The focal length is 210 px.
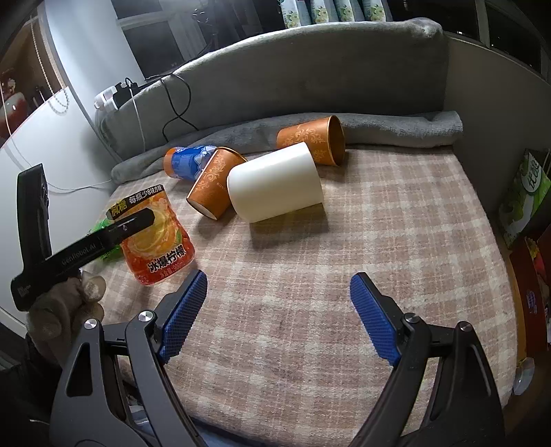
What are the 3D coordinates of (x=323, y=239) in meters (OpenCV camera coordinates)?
(0.050, 0.024, 0.222)

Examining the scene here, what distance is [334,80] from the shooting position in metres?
0.28

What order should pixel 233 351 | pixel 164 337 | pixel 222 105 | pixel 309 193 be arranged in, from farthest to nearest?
pixel 222 105 > pixel 309 193 > pixel 233 351 > pixel 164 337

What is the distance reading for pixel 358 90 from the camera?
278mm

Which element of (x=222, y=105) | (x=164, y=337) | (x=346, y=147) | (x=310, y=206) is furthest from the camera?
(x=222, y=105)

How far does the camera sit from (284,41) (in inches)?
9.46

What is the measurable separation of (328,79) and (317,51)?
0.05 metres

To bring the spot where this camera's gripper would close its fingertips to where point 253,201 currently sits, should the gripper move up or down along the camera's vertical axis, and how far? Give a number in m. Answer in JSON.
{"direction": "up", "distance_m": 0.053}

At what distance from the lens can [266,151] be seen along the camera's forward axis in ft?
1.18

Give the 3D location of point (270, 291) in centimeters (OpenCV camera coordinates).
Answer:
(-0.6, 7.2, 19.8)

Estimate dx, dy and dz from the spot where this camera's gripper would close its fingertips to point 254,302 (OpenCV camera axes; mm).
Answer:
(-23, 46, 66)

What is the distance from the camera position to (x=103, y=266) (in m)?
0.29

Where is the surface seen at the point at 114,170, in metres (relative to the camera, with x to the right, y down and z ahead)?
(-0.474, -0.138, 0.474)

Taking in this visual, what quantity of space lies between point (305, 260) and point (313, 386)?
125 mm

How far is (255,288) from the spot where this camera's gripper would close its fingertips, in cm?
8.6

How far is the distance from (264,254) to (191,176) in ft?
0.59

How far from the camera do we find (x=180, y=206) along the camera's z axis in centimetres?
33.6

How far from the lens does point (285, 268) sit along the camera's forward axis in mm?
213

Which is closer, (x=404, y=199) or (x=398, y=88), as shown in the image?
(x=404, y=199)

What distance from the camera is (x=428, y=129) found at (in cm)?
23.4

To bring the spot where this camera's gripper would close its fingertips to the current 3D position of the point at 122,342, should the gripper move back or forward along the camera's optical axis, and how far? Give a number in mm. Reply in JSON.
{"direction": "back", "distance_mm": 75}

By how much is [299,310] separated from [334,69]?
33.1cm

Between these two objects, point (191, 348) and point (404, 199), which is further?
point (404, 199)

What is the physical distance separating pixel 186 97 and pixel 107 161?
16.12 inches

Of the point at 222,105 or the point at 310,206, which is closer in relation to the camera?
the point at 310,206

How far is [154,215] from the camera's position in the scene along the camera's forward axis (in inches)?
7.39

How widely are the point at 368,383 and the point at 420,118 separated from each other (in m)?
0.35
